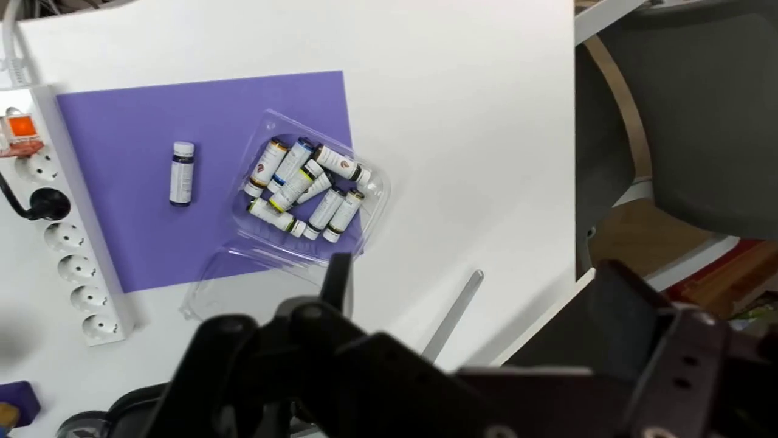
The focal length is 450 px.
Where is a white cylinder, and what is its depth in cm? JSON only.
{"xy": [284, 196], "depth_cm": 56.5}
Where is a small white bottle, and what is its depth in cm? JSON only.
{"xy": [349, 207], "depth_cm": 59.4}
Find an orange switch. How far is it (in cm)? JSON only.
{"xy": [22, 128], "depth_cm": 47.5}
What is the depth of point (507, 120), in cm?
64.4
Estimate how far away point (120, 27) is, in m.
0.495
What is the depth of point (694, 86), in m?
0.825
